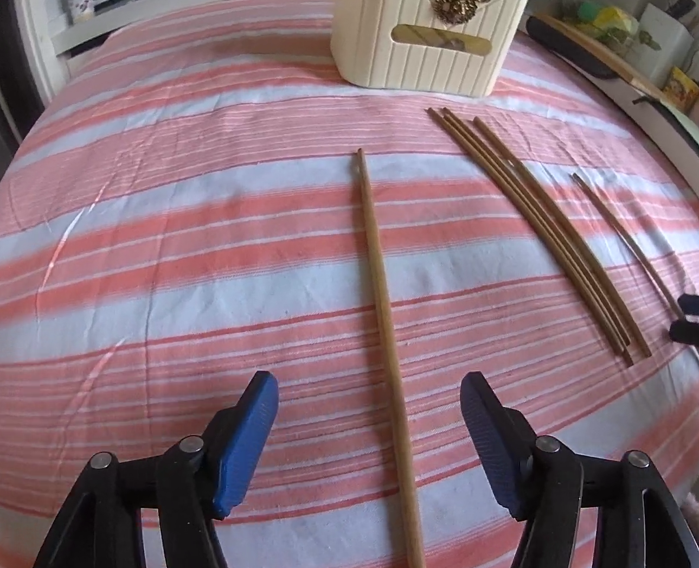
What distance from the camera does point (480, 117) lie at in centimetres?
25.6

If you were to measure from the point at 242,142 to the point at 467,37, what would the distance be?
0.21m

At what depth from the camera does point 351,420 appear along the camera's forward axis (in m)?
0.12

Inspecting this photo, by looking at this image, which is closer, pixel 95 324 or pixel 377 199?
pixel 95 324

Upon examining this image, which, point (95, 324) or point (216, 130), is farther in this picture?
point (216, 130)

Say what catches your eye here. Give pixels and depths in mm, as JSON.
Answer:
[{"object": "cream ribbed holder", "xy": [427, 25], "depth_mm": 207}]

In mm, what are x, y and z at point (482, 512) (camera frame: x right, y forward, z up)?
(53, 105, -93)

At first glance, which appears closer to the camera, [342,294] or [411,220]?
[342,294]

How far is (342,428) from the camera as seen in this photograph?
122mm

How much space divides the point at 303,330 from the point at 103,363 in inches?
3.90

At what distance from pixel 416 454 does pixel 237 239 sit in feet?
0.43

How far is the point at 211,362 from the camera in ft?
0.43

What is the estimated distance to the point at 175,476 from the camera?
62 mm

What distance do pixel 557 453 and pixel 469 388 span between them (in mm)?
40

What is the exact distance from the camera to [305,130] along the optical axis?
0.21 meters

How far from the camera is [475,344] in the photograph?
0.479ft

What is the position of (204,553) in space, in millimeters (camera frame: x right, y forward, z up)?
(-28, 42, -49)

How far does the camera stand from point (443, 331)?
0.486 feet
